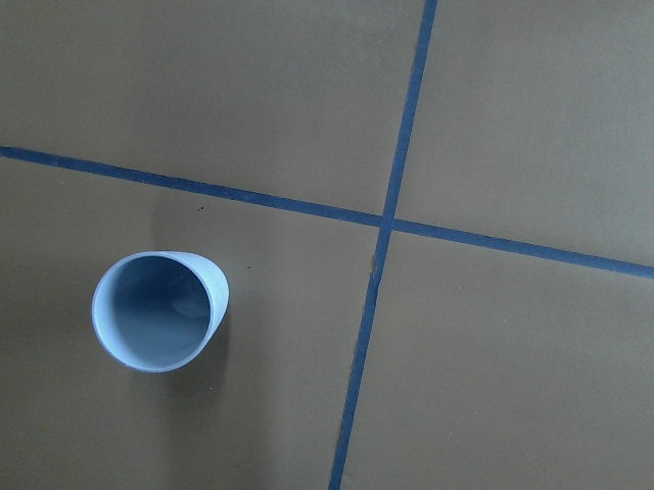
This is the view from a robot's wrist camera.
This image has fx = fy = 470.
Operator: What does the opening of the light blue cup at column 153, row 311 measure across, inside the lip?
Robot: 7.2 cm
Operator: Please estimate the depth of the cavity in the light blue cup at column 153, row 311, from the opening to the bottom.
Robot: 10.5 cm
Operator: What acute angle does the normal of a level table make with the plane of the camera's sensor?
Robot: 87 deg
